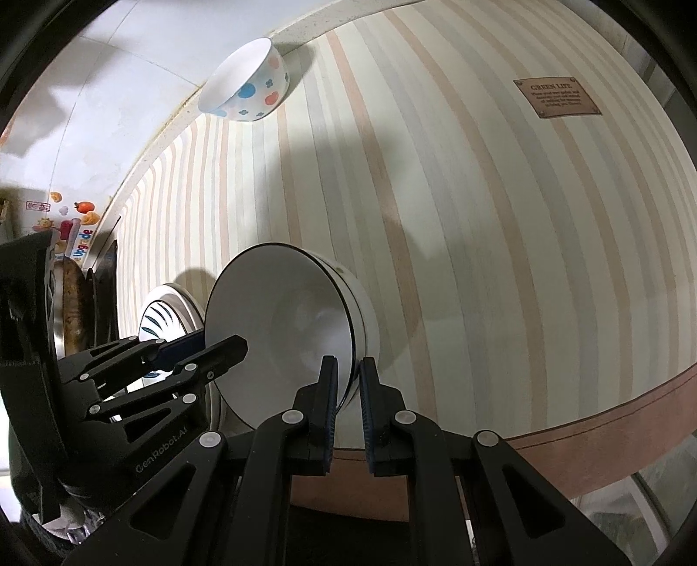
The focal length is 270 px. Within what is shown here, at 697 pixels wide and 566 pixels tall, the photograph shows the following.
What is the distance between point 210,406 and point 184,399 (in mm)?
162

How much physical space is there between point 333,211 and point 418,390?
154 millimetres

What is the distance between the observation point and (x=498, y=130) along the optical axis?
15.2 cm

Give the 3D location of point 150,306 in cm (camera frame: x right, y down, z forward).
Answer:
(-23.3, 1.3, 25.5)

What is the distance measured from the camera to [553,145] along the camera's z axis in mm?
133

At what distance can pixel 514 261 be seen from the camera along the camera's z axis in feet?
0.500

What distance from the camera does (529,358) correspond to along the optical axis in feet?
0.479

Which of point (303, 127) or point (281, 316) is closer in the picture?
point (281, 316)

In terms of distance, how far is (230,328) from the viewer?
15.8 centimetres

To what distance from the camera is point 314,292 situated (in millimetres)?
175

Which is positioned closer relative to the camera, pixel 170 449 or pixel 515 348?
pixel 170 449

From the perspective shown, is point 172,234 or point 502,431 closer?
point 502,431

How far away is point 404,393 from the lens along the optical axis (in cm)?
18.4

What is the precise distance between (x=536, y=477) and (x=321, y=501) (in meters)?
0.250

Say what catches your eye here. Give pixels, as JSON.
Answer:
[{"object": "white tiled wall", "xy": [108, 87]}, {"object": "metal pan", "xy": [71, 305]}, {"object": "brown label", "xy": [555, 98]}]

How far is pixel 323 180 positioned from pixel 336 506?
0.312 m

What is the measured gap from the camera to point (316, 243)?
0.218m

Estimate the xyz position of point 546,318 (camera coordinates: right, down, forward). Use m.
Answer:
(0.133, 0.016, 0.142)
